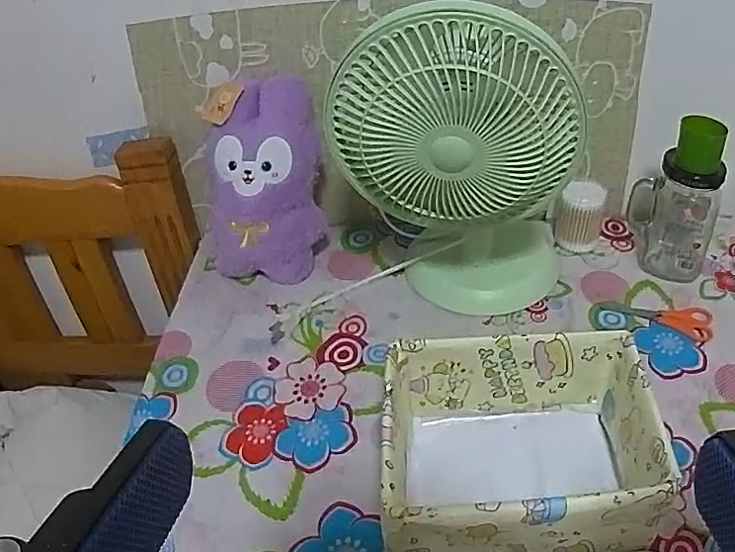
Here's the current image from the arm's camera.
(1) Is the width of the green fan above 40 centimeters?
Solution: No
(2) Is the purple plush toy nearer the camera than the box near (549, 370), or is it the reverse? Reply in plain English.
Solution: The box is in front.
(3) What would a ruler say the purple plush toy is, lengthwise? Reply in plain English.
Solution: Estimated 22.2 centimeters.
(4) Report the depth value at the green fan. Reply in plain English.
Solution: I'd estimate 45.0 centimeters.
